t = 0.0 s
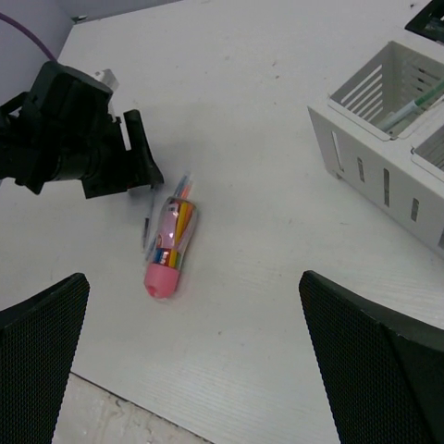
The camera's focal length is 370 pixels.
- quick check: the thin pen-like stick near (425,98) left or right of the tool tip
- Right.
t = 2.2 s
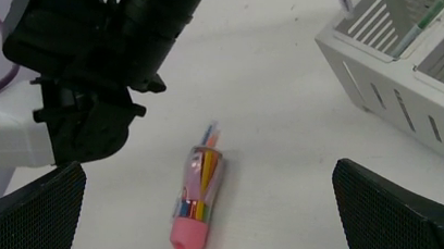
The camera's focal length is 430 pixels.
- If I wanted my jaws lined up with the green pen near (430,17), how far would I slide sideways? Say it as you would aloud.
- Right nineteen centimetres.
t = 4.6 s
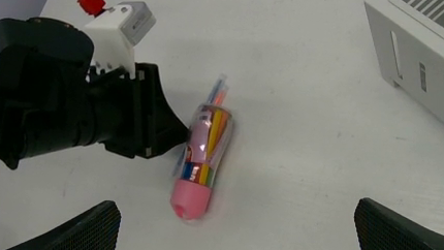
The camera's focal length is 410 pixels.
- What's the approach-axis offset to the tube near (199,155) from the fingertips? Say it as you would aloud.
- Twenty-one centimetres.
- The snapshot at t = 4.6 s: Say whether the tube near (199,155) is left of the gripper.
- Yes.
